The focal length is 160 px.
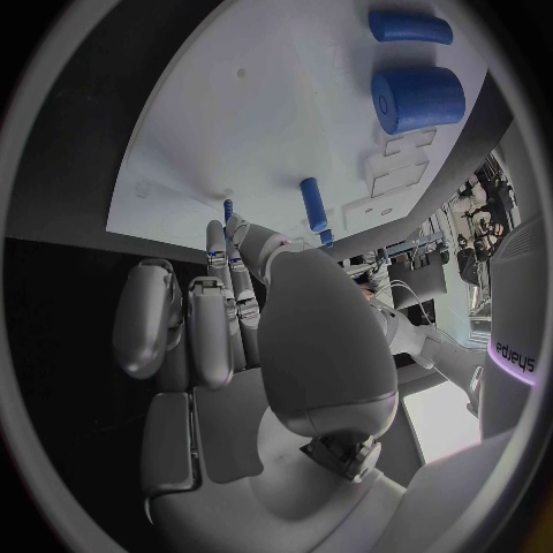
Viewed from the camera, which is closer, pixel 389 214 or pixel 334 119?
pixel 334 119

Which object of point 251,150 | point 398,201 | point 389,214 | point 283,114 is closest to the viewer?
point 283,114

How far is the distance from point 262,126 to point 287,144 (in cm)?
2.6

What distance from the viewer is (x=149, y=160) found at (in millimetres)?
77

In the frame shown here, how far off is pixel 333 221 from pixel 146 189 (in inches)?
10.22

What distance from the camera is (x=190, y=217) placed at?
0.542 ft

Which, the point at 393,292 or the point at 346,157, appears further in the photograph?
the point at 393,292

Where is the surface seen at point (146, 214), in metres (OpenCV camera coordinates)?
(-0.138, -0.054, 0.133)

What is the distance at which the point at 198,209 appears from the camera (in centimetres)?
15.4

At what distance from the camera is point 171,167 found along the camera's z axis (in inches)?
3.56

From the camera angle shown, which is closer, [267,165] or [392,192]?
[267,165]

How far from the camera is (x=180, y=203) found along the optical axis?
0.137 metres

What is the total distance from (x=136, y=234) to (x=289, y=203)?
0.204 meters

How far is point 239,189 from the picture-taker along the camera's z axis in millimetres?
140

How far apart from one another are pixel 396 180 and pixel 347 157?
67mm

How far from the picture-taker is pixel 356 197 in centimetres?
18.8

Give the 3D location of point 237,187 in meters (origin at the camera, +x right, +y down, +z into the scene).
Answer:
(-0.033, -0.068, 0.136)

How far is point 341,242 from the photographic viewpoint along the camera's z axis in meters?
0.411

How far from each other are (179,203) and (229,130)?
0.289 ft

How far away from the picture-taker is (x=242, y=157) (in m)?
0.106

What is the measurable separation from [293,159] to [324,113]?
0.140 ft

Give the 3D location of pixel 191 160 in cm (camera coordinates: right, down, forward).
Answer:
(-5.9, -6.8, 9.3)

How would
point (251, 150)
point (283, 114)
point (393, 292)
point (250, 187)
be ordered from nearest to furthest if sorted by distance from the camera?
point (283, 114) < point (251, 150) < point (250, 187) < point (393, 292)
